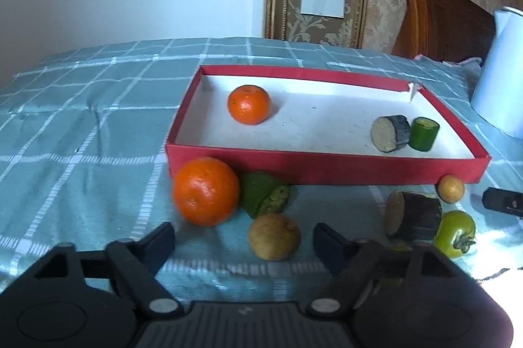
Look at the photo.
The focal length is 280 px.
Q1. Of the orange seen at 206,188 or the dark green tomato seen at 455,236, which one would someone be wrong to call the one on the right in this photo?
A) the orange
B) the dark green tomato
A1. A

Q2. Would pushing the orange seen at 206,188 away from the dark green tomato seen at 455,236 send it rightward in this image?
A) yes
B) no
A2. B

